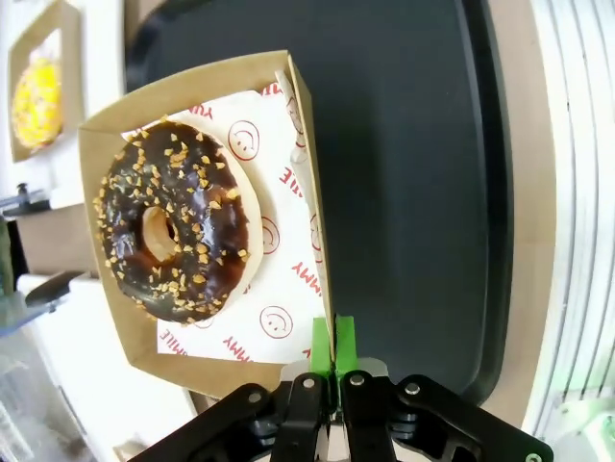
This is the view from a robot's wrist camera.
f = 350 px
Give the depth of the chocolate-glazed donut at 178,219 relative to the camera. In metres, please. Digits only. 0.124
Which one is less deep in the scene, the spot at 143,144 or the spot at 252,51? spot at 143,144
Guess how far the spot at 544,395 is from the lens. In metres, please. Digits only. 0.210
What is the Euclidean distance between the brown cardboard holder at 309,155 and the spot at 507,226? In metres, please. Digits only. 0.141
